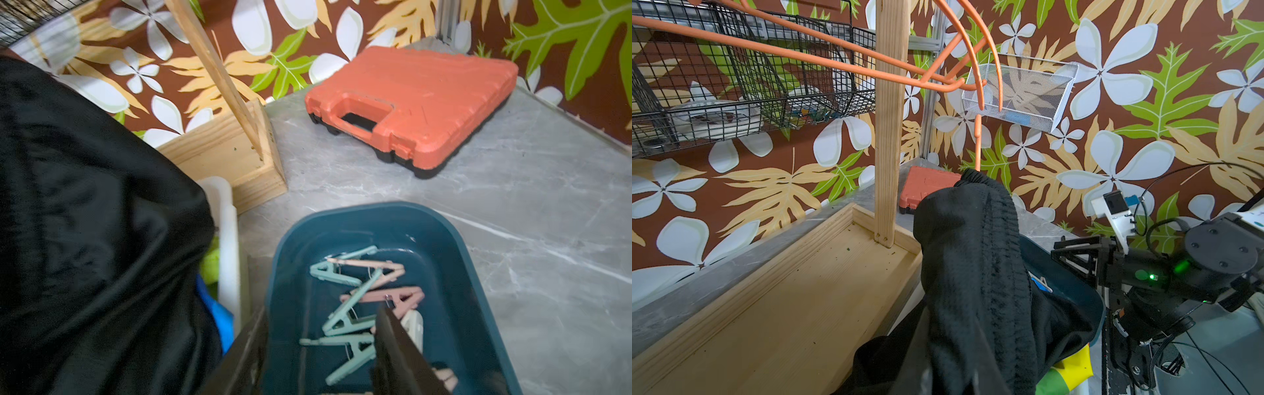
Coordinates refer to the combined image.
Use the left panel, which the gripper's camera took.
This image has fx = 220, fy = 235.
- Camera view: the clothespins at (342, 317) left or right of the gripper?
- Right
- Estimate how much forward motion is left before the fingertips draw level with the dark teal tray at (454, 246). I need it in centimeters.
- About 8.0 centimeters
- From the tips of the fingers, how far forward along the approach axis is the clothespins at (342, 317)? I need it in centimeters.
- About 7.8 centimeters
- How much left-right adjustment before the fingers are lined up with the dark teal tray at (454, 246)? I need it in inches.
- 4.2 inches to the right
